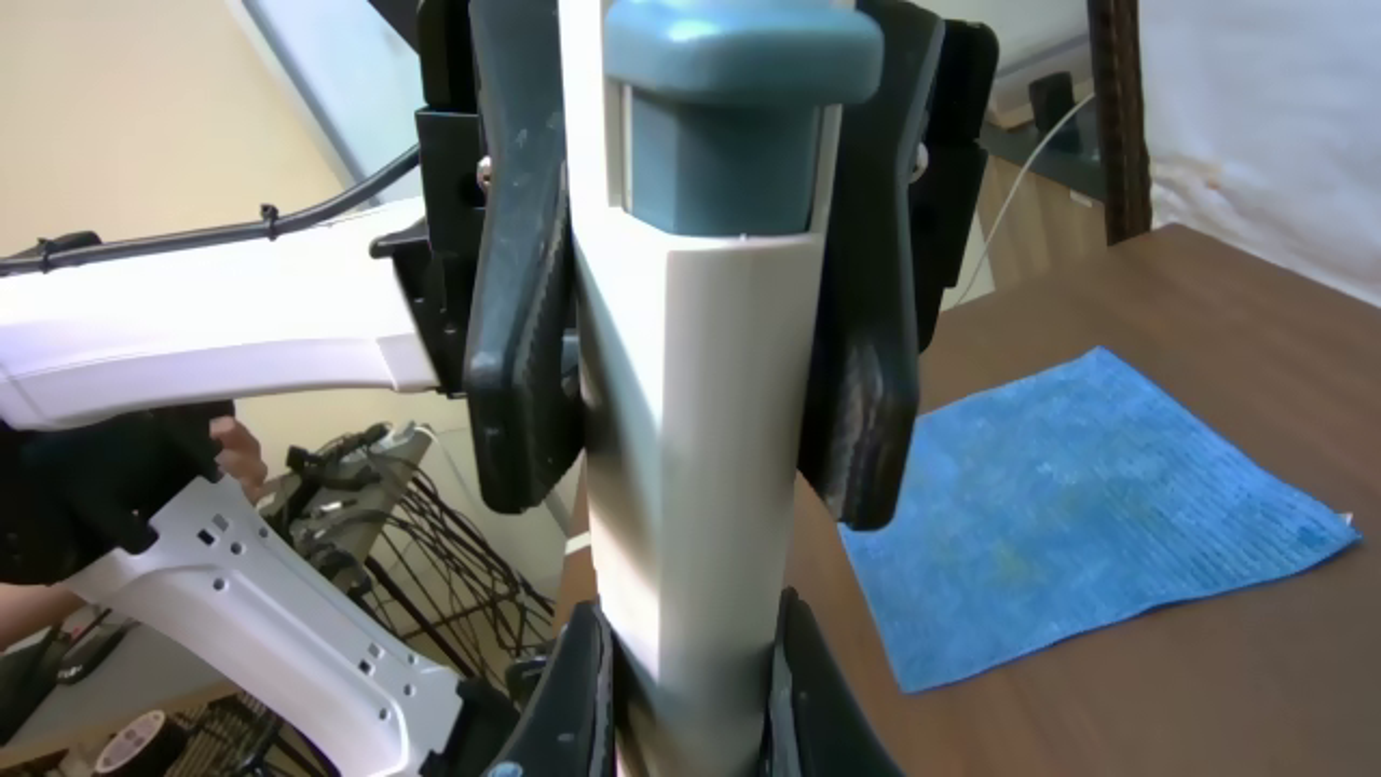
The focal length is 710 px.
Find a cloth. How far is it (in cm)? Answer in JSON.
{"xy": [1090, 514], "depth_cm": 54.7}
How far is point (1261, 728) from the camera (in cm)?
39.0
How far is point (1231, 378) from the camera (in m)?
0.606
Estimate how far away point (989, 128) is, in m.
1.417
